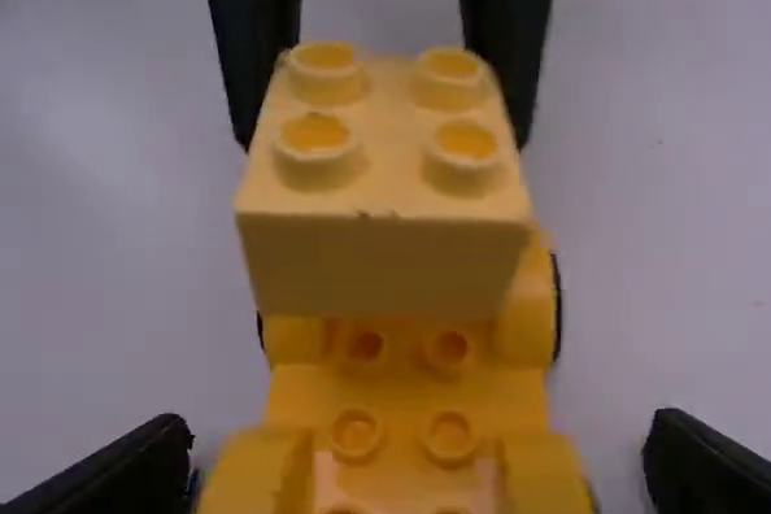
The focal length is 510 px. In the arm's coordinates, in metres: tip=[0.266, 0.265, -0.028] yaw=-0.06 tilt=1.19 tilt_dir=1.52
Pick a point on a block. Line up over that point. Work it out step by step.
Block: at (382, 255)
Where the gripper would land: (420, 440)
Gap right in the picture ≈ -0.004 m
Gap up in the picture ≈ 0.001 m
Picture right, in the arm's axes = (cos(yaw), sin(yaw)) = (cos(-0.06), sin(-0.06)) = (0.998, -0.060)
Picture up, in the arm's axes = (-sin(yaw), cos(yaw)) = (0.060, 0.998)
Move = gap right × picture right + gap up × picture up = -0.004 × (0.998, -0.060) + 0.001 × (0.060, 0.998) = (-0.004, 0.001) m
Goal = tip + move = (0.266, 0.265) + (-0.004, 0.001) = (0.262, 0.266) m
Length of the move = √((-0.004)² + 0.001²) = 0.004 m
Lined up before the move (within 0.02 m)? 0.004 < 0.02, so yes
